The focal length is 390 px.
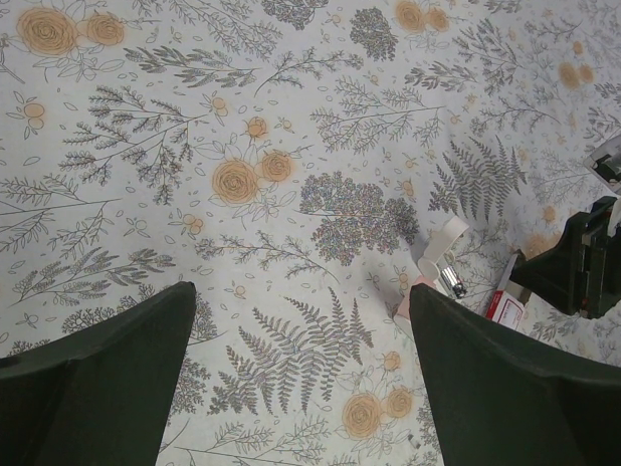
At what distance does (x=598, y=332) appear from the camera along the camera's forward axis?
48.5 centimetres

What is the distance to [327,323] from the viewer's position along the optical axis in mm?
351

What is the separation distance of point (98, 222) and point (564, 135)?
55.9 centimetres

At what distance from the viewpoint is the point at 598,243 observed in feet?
1.054

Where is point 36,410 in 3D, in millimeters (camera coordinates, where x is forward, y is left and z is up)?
(63, 45, -29)

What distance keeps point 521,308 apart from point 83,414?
0.439 meters

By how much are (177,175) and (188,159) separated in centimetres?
1.7

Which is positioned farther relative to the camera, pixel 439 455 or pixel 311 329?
pixel 439 455

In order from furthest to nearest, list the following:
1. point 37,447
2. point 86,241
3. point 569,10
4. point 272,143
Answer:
point 569,10
point 272,143
point 86,241
point 37,447

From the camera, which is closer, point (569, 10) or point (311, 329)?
point (311, 329)

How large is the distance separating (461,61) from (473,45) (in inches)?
1.33

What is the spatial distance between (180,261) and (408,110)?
284 millimetres

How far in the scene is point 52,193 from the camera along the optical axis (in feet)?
0.940

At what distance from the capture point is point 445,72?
45.3cm

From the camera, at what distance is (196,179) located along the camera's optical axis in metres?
0.327

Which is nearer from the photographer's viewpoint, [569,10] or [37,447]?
[37,447]

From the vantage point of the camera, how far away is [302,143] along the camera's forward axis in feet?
1.214

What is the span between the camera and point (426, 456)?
36.9 cm

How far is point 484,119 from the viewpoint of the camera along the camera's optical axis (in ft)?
1.526

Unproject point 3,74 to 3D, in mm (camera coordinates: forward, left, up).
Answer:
(286, 226, 117)

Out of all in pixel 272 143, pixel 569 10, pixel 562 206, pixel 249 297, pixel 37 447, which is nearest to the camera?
pixel 37 447

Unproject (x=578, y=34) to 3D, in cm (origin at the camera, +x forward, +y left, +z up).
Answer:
(56.3, -38.6, 28.6)

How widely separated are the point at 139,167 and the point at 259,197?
0.330 feet
